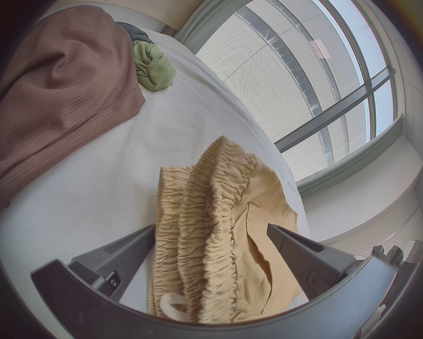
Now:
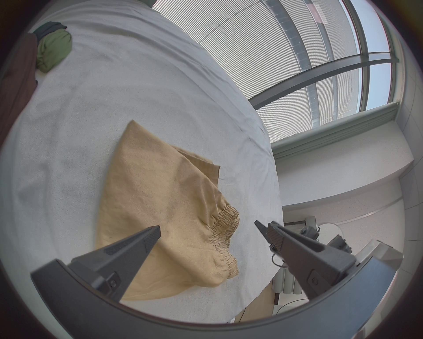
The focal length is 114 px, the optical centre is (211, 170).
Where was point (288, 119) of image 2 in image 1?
[309, 159]
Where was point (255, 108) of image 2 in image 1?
[280, 152]
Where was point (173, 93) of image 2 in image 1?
[251, 149]
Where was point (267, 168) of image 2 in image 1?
[300, 208]
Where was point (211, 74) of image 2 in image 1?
[254, 127]
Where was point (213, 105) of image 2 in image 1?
[266, 157]
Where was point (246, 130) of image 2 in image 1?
[284, 175]
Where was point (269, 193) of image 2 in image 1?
[306, 231]
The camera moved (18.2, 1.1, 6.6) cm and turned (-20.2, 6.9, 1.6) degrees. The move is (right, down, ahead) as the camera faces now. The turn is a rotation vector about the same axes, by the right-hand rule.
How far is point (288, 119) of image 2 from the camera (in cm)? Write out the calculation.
Match in image 1: (309, 159)
Lens distortion: too large to triangulate
Depth by eye ≈ 118.8 cm
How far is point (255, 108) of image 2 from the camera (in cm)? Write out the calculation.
Match in image 1: (280, 152)
Lens distortion: too large to triangulate
Depth by eye ≈ 112.0 cm
